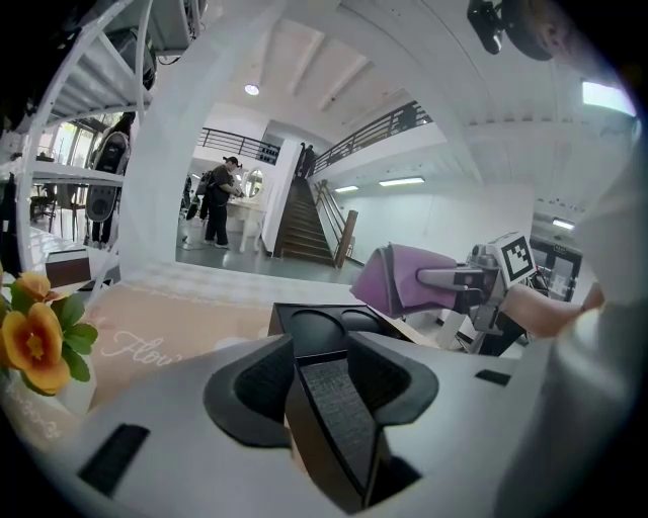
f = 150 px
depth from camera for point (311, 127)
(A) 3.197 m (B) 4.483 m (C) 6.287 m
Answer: (B)
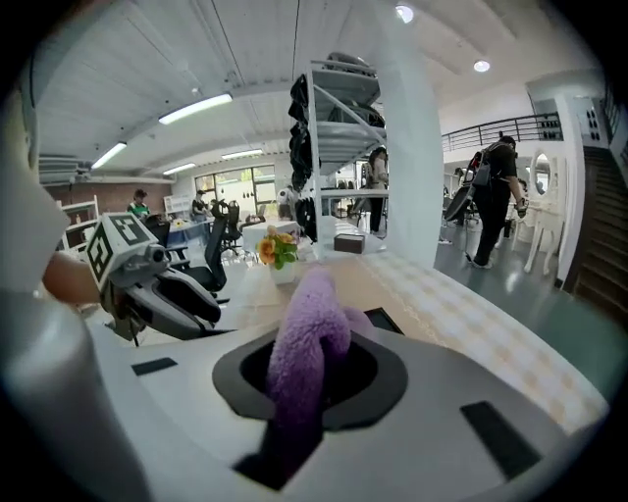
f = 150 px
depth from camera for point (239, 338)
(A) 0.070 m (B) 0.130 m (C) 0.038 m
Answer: (A)
